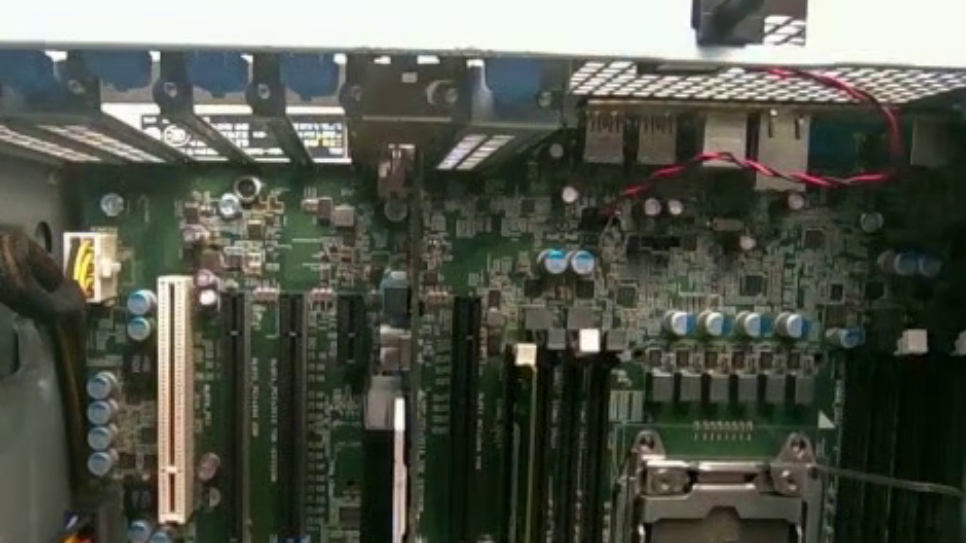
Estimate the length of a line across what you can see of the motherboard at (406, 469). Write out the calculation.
Physical size ~ 26.2 cm
Edges: (125, 496), (841, 428)
Size in pixels = sqrt((841 - 125)**2 + (496 - 428)**2) = 719 px
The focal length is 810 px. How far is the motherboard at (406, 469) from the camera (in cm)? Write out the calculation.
Distance = focal length * physical size / size in pixels = 810 * 26.2 / 719 = 29.5 cm
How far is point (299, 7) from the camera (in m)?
0.135
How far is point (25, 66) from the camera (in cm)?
16.5
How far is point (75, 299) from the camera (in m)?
0.244
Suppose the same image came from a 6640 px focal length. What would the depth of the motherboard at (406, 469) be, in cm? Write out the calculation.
Distance = focal length * physical size / size in pixels = 6640 * 26.2 / 719 = 242.0 cm
